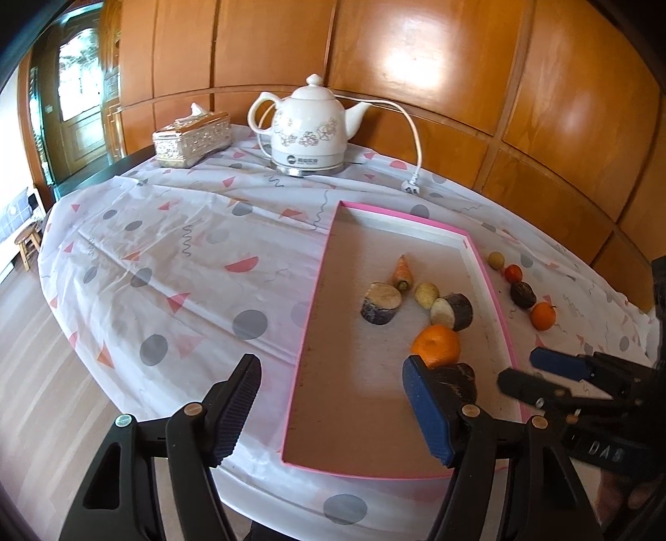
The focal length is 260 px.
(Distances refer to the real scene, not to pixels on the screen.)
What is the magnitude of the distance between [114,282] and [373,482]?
32.5cm

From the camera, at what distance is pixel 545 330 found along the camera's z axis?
259 mm

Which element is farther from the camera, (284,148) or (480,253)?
(284,148)

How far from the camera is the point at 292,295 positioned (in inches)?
9.46

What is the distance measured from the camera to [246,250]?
0.280 m

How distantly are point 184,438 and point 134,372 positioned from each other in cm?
17.6

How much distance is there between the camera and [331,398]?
0.575ft

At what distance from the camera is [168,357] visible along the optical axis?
178 millimetres

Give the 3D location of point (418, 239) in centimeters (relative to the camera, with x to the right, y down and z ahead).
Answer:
(11.9, -6.8, 32.9)

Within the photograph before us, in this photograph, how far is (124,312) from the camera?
19.7 centimetres

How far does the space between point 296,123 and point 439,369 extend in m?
0.420

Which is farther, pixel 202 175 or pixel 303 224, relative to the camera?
pixel 202 175

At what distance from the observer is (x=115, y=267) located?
9.22 inches

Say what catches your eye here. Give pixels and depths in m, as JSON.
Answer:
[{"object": "white floral ceramic kettle", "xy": [310, 127], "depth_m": 0.370}, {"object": "patterned tissue box", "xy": [192, 140], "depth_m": 0.419}]

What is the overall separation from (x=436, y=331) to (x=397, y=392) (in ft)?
0.184

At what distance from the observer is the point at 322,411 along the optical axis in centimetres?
16.7

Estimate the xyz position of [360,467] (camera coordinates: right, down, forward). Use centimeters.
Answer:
(2.0, 12.0, 14.2)

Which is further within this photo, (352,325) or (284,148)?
(284,148)
